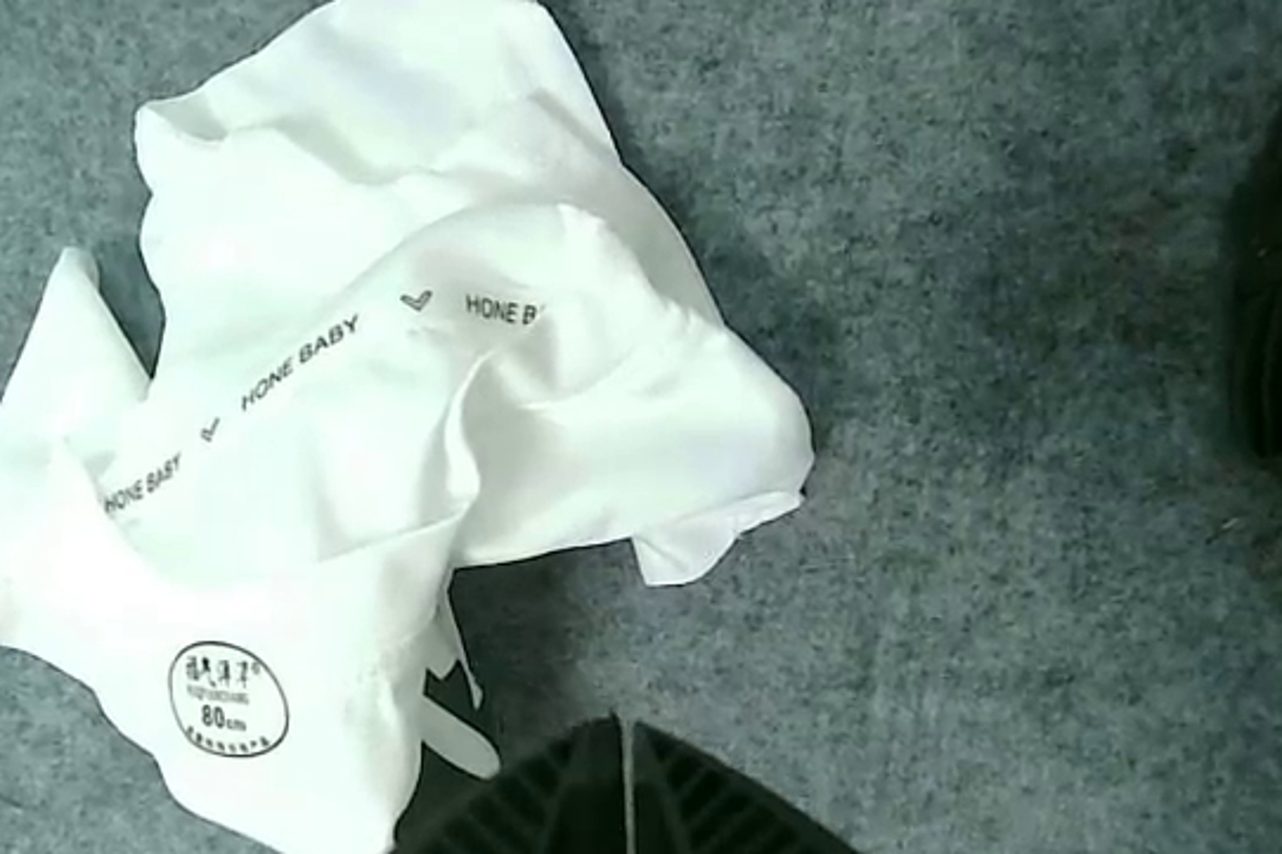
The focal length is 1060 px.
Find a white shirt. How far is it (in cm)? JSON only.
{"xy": [405, 400], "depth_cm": 18.8}
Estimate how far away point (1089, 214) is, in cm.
23.2
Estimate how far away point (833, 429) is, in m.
0.243
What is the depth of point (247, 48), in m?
0.251
